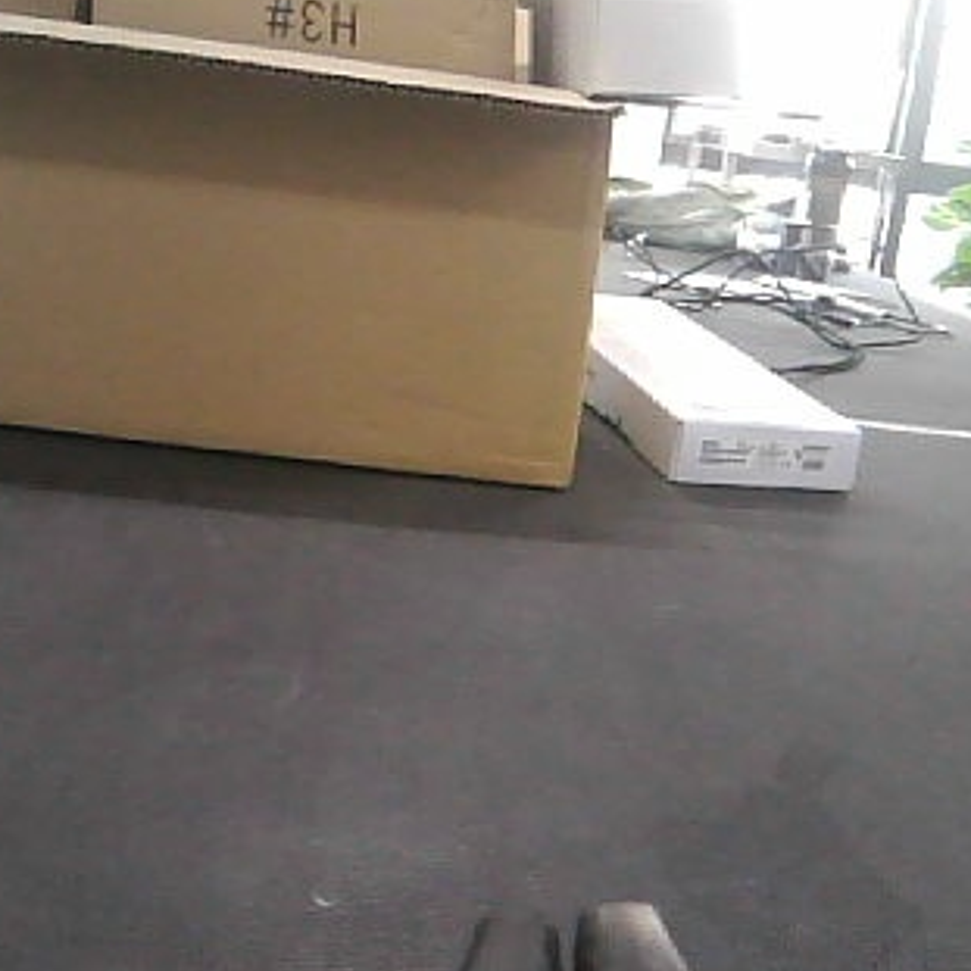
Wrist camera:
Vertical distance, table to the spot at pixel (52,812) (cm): 0.0
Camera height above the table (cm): 25.2
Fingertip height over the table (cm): 18.4
